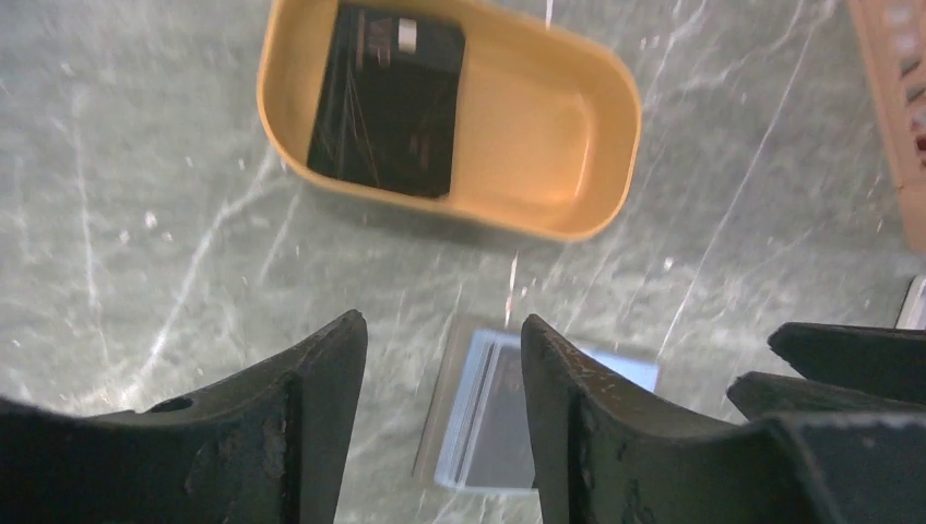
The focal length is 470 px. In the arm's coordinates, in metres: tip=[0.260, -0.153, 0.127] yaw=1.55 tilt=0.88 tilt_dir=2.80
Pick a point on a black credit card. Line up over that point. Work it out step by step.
Black credit card: at (380, 146)
Where the gripper would land: (374, 283)
Error right in the image: about -0.002 m
Error up in the image: about 0.069 m
Image right, in the arm's axes = (cos(yaw), sin(yaw)) = (cos(1.55), sin(1.55)) = (0.021, 1.000)
Image up, in the arm's axes = (-sin(yaw), cos(yaw)) = (-1.000, 0.021)
Move = error right * image right + error up * image up = -0.002 * (0.021, 1.000) + 0.069 * (-1.000, 0.021) = (-0.069, -0.001) m
New position = tip + move = (0.260, -0.153) + (-0.069, -0.001) = (0.191, -0.154) m
Length of the move = sqrt((-0.069)^2 + (-0.001)^2) = 0.069 m
Lined up to begin with (within 0.02 m)? 0.069 >= 0.02, so no
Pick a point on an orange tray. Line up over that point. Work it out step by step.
Orange tray: at (548, 100)
Where the gripper would land: (374, 283)
Error right in the image: about 0.100 m
Error up in the image: about 0.106 m
Image right, in the arm's axes = (cos(yaw), sin(yaw)) = (cos(1.55), sin(1.55)) = (0.021, 1.000)
Image up, in the arm's axes = (-sin(yaw), cos(yaw)) = (-1.000, 0.021)
Move = error right * image right + error up * image up = 0.100 * (0.021, 1.000) + 0.106 * (-1.000, 0.021) = (-0.104, 0.102) m
New position = tip + move = (0.260, -0.153) + (-0.104, 0.102) = (0.156, -0.051) m
Length of the move = sqrt((-0.104)^2 + 0.102^2) = 0.146 m
Lined up to begin with (within 0.02 m)? 0.146 >= 0.02, so no
